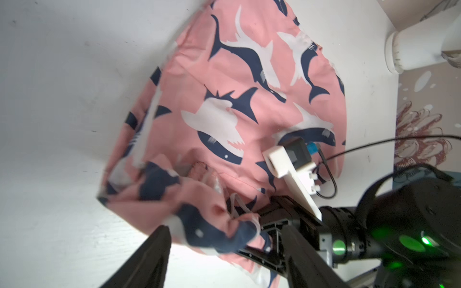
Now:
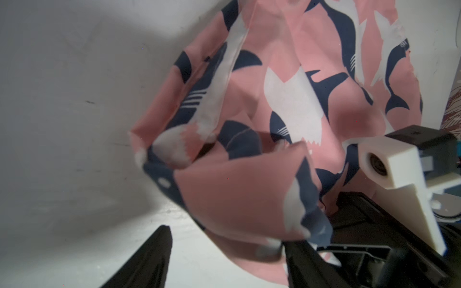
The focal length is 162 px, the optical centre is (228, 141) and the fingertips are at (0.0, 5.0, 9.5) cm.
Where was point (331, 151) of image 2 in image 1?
[257, 144]
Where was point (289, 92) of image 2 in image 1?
[206, 115]
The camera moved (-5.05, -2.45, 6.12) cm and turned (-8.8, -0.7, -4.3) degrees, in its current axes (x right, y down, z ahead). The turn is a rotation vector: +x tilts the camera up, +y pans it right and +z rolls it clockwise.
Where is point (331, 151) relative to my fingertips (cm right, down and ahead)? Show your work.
Same point in image 1: (257, 144)
Lens distortion: small
Corrected for the turn = (257, 144) rotated by (8.8, 0.7, 4.3) degrees = (260, 121)
Disparity in x = 260 - 331 = -71 px
Pixels from centre = 260 - 228 = 32 px
Depth = (focal length * move right - pixels from centre * move ahead) / disparity = (162 * (-5.05) - 32 * 6.12) / (-71) = (-818.1 - 195.84) / (-71) = -1013.94 / (-71) = 14.3 cm
Right of the camera = (x - centre x) * depth / focal length = (331 - 228) * 14.3 / 162 = 9.1 cm
Down from the camera = (y - centre y) * depth / focal length = (151 - 141) * 14.3 / 162 = 0.9 cm
Offset = (right, down, depth) - fingertips = (9.1, 0.9, 14.3) - (0.0, 5.0, 9.5) = (9.1, -4.1, 4.8) cm
Between the fingers? no
